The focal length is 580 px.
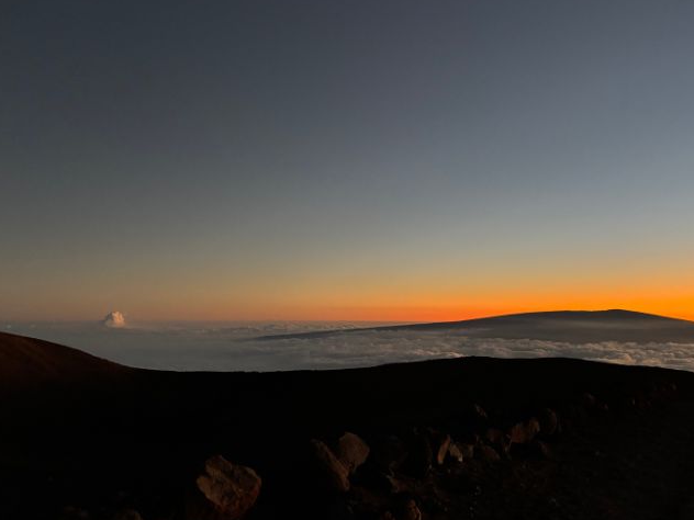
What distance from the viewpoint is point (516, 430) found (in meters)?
13.8

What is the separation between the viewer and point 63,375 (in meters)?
32.0

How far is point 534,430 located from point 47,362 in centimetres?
2806

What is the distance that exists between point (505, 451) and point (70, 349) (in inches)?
1238

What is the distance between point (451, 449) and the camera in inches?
446

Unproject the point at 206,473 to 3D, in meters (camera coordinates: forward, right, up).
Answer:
(7.63, -1.80, -2.76)

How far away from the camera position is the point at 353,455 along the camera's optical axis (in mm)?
9654

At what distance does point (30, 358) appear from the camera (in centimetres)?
3241

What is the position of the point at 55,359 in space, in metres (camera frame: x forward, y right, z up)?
(33.78, -16.37, -5.58)

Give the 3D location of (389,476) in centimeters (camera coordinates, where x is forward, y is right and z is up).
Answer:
(939, 70, -351)

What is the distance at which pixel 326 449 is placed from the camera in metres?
8.97

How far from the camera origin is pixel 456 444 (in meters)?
11.7

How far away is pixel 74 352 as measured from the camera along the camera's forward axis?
36259mm

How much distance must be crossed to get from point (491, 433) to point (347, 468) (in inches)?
193

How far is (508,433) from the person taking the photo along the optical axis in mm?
13599
